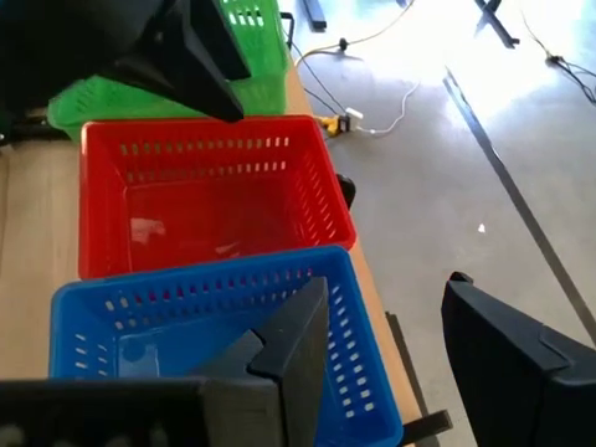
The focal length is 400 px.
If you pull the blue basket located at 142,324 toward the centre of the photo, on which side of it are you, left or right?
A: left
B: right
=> B
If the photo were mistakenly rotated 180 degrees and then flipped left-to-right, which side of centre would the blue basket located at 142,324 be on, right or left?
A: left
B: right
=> A
